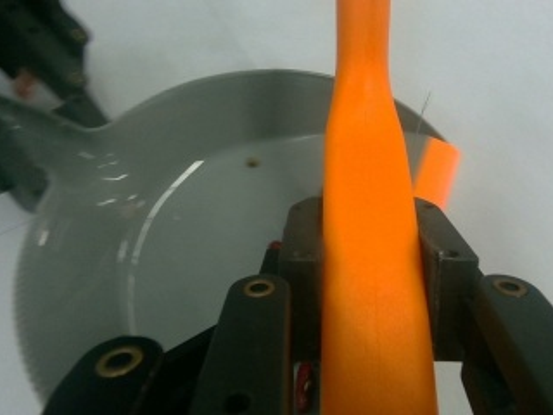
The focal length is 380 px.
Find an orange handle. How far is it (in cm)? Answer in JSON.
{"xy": [377, 379], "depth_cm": 7.0}
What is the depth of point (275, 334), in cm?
5.8
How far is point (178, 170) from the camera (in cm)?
19.8
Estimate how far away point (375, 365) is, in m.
0.07
